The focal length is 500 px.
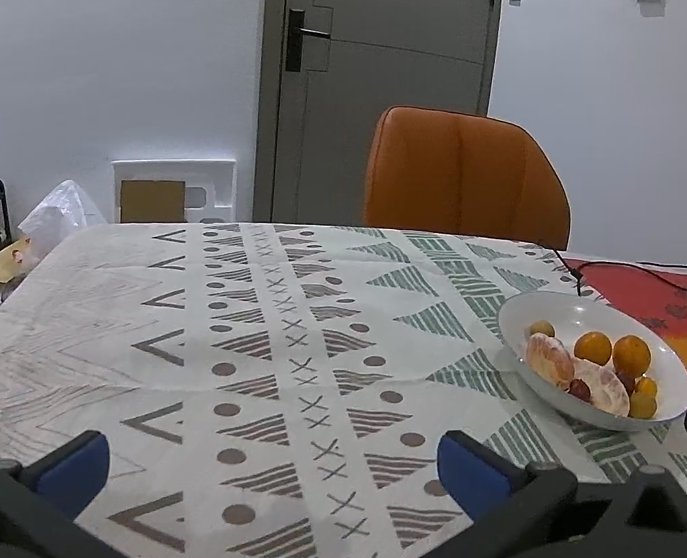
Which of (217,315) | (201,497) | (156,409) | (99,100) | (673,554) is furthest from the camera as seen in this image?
(99,100)

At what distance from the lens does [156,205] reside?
68.38 inches

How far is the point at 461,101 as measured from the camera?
73.05 inches

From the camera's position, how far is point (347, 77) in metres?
1.738

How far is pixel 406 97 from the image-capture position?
1.811m

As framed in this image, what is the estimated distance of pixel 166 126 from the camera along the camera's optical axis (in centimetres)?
167.7

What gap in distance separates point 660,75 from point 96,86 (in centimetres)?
177.5

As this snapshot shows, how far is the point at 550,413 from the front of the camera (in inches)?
14.90

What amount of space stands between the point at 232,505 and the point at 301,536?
45mm

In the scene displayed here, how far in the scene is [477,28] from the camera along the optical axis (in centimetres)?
173.9

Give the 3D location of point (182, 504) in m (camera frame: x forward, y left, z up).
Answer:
(0.254, 0.090, -0.129)

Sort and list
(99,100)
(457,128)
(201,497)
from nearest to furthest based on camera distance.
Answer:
(201,497), (457,128), (99,100)

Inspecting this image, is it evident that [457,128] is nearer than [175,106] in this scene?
Yes

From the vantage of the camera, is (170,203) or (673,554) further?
(170,203)

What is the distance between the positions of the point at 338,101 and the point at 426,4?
20.45 inches

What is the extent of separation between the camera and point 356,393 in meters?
0.376

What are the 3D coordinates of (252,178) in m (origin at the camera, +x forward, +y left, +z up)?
(1.823, 0.335, 0.377)

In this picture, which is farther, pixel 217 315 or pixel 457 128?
pixel 457 128

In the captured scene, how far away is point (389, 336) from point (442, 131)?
2.100 ft

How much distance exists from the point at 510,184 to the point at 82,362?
0.901m

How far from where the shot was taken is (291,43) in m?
1.643

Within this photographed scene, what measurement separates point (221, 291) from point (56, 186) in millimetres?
1564

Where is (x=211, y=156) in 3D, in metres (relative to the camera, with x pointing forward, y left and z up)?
(1.759, 0.474, 0.459)
